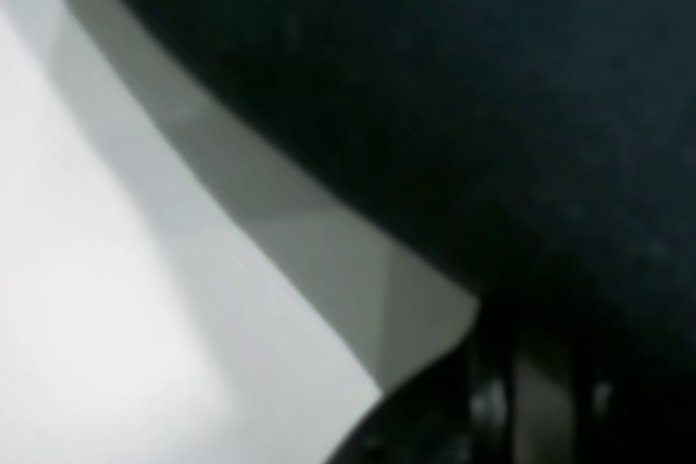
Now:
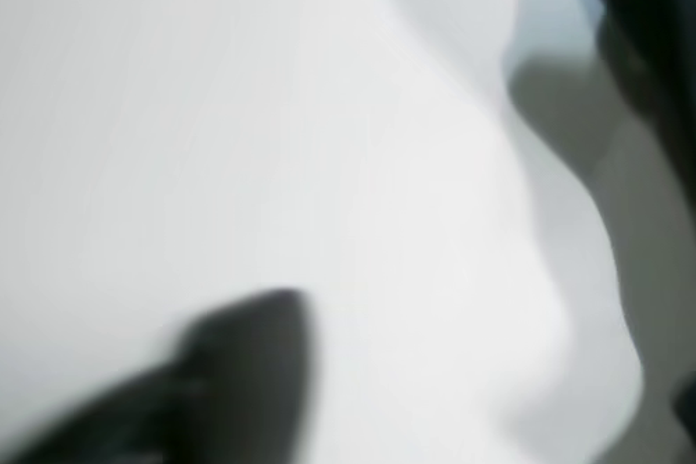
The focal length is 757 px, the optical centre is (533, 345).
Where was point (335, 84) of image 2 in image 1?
out of view
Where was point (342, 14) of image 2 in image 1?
out of view
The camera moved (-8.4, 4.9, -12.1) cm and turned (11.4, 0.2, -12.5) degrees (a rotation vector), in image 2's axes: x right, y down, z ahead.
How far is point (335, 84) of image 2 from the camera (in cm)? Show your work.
Same point in image 1: out of view, so can't triangulate
Depth by eye ≈ 22.6 cm
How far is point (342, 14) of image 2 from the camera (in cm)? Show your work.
Same point in image 1: out of view, so can't triangulate
Depth by eye ≈ 23.1 cm
